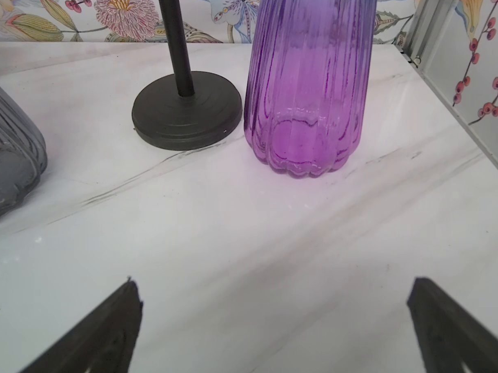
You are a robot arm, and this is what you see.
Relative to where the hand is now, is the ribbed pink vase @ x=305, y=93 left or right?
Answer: Right.
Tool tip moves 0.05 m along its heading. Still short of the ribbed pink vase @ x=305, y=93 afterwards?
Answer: Yes.
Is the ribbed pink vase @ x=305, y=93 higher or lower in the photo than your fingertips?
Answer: Higher.
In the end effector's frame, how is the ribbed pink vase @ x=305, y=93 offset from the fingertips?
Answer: Right 0.020 m, up 0.035 m, forward 0.118 m.
